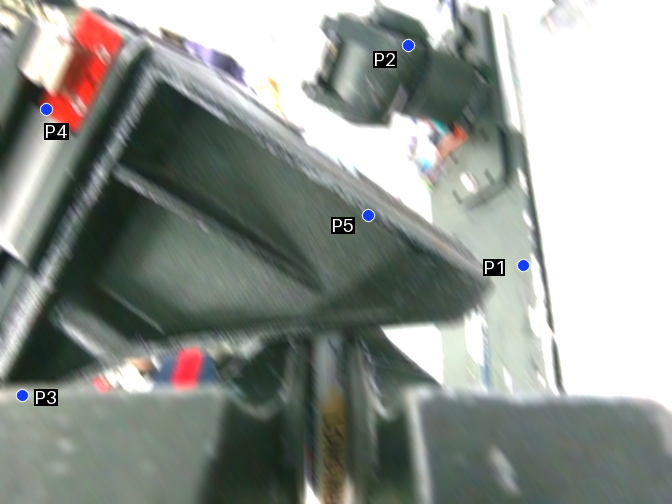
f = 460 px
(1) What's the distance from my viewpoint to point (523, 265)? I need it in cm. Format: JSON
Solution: {"result_cm": 32.6}
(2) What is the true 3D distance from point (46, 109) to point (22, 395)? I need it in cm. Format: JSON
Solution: {"result_cm": 6.5}
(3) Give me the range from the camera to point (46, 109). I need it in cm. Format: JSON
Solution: {"result_cm": 8.0}
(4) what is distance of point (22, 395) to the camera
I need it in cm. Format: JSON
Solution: {"result_cm": 3.4}
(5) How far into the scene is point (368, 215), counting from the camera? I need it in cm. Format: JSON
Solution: {"result_cm": 9.5}
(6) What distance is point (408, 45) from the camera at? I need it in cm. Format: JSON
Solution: {"result_cm": 32.6}
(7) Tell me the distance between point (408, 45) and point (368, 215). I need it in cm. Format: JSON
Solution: {"result_cm": 27.4}
